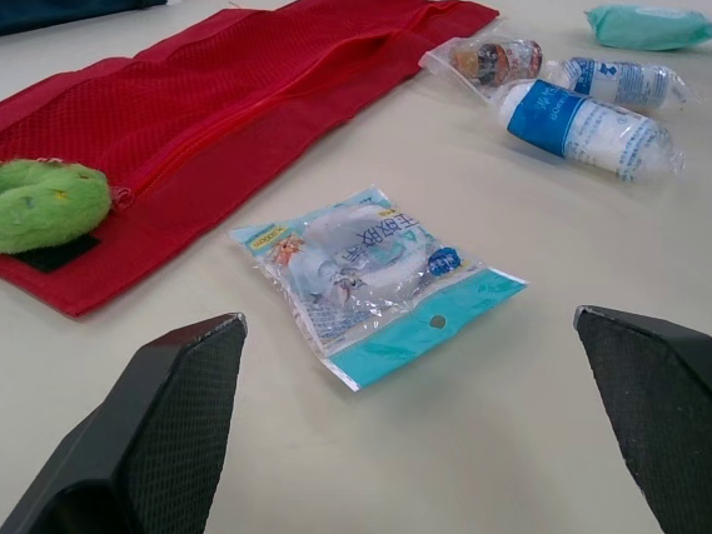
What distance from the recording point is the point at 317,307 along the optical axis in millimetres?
169

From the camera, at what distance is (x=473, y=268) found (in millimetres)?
183

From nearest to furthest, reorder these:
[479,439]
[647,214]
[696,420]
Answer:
[696,420]
[479,439]
[647,214]

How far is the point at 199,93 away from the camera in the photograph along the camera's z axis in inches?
12.00

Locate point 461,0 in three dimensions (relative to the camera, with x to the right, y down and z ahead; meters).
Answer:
(0.105, -0.266, 0.491)

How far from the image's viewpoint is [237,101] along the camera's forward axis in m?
0.293

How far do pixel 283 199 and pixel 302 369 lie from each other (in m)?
0.097

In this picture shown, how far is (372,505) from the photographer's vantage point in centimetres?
12.1

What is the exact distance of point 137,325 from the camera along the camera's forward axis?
165 mm

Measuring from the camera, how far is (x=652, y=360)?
75 mm

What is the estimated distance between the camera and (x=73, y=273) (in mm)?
182

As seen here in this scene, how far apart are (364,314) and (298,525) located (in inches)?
2.81

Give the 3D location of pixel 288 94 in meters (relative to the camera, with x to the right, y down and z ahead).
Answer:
(-0.040, -0.103, 0.296)

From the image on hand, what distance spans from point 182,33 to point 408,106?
0.668 feet

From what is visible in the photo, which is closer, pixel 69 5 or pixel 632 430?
pixel 632 430

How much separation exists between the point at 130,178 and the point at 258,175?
5.8cm

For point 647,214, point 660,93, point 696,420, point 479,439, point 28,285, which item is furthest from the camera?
point 660,93

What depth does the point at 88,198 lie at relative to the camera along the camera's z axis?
7.79 inches

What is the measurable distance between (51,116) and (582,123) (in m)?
0.283

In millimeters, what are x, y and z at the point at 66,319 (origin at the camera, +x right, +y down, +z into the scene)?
(-98, 18, 166)

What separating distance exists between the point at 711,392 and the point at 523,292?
4.92 inches

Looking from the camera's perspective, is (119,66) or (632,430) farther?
(119,66)

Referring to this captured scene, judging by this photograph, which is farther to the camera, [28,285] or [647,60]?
[647,60]
